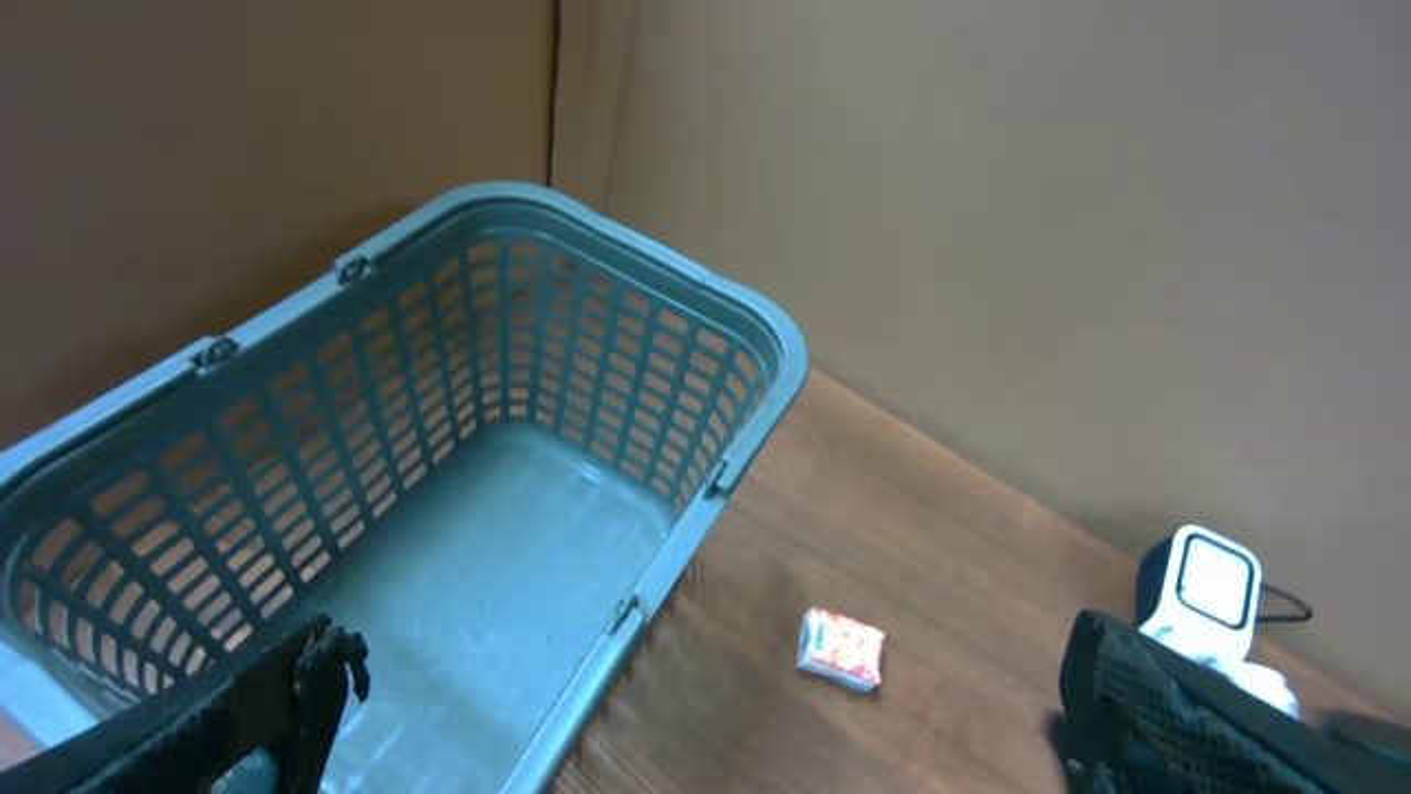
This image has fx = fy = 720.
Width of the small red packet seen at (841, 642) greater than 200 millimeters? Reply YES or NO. NO.
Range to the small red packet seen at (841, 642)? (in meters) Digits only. 0.633
